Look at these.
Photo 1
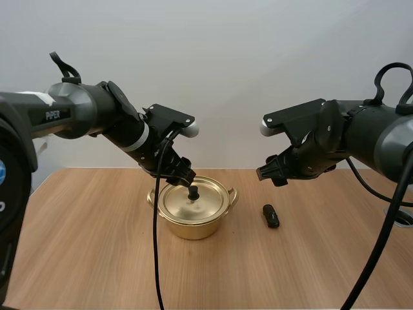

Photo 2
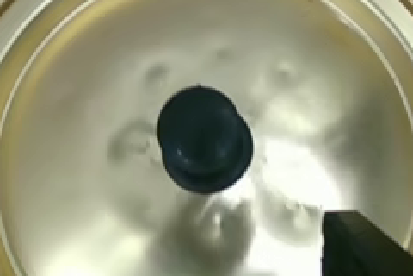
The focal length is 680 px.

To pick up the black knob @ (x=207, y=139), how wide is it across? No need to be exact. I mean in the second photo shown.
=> Looks like 25 mm.
